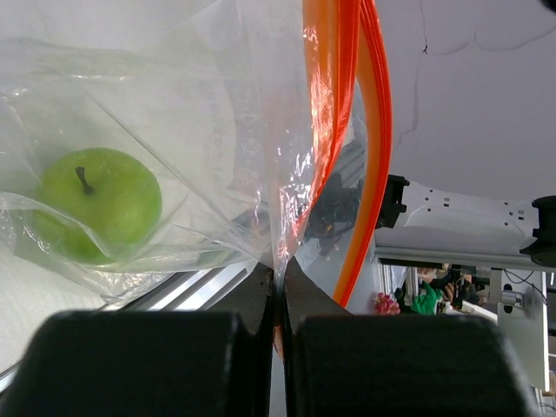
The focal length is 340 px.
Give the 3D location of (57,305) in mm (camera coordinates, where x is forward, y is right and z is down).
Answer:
(248, -164, 73)

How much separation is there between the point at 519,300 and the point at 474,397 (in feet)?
3.77

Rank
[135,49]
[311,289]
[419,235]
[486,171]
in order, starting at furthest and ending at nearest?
[419,235], [486,171], [135,49], [311,289]

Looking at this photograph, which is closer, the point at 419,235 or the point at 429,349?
the point at 429,349

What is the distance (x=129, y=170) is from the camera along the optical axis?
26.3cm

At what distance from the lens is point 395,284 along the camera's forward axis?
3.717 ft

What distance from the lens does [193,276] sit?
0.36m

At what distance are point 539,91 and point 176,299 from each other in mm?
745

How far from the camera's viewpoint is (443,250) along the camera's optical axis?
84.0 centimetres

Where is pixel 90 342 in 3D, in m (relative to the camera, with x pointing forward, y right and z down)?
(0.032, -0.018, 0.013)

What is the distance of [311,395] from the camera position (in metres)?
0.03

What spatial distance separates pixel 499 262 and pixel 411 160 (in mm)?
315

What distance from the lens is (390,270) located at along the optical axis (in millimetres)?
1059

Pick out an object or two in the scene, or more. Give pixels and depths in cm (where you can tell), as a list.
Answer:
- zipper (369, 130)
- green ball (100, 204): 24.8 cm

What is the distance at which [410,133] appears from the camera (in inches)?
30.91

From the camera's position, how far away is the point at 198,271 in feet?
1.22

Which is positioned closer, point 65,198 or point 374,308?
point 65,198
